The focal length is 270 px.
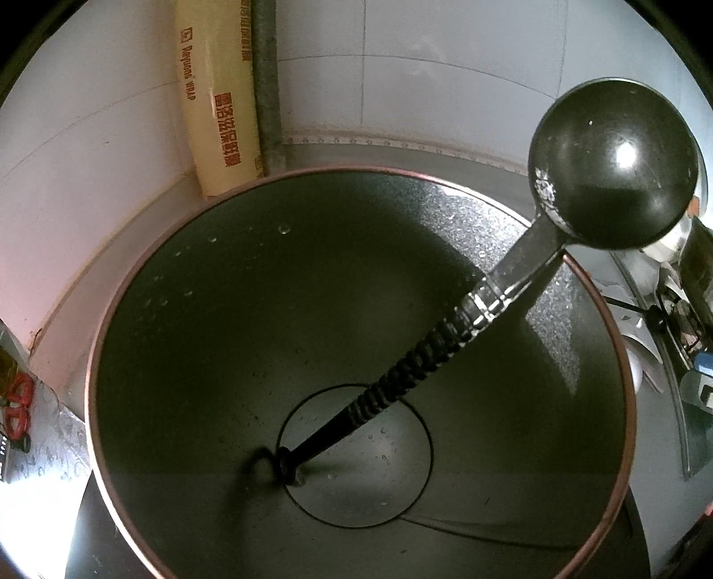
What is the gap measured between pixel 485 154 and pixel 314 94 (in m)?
0.308

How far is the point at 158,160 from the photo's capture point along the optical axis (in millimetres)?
247

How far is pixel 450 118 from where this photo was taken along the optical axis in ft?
1.162

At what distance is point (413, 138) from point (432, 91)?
3.66 inches

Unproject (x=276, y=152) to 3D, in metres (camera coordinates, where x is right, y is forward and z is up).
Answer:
(-0.126, 0.363, 0.234)

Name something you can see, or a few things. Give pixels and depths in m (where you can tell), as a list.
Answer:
- holder (223, 334)
- grey pipe (267, 89): 0.278 m
- metal ladle (610, 165)

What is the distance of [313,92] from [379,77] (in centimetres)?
11.5

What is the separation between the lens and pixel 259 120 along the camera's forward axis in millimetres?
311

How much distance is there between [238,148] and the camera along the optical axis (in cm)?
30.2

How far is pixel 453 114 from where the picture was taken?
34.7cm

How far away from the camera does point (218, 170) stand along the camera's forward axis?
31.5 cm

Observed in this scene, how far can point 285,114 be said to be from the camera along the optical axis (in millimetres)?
396

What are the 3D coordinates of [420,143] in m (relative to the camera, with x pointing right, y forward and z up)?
(0.104, 0.393, 0.269)

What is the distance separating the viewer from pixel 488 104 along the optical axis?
1.038 ft

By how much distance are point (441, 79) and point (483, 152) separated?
145 mm

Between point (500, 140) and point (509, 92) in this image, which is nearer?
point (509, 92)

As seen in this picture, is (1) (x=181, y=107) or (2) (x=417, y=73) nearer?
(1) (x=181, y=107)
